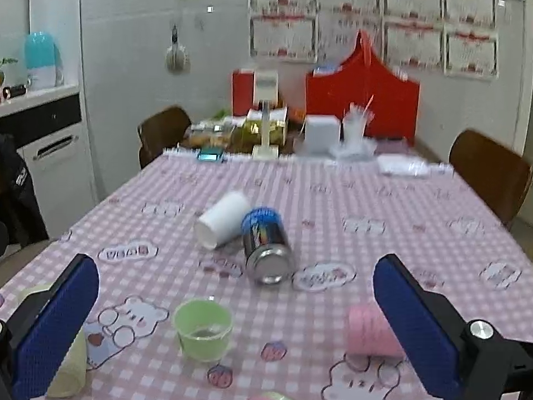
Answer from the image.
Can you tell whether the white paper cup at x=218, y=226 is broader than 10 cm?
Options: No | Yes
No
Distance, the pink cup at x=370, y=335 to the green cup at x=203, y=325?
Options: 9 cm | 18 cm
18 cm
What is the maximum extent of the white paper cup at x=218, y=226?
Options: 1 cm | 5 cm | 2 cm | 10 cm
10 cm
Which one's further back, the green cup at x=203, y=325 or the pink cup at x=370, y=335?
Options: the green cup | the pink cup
the green cup
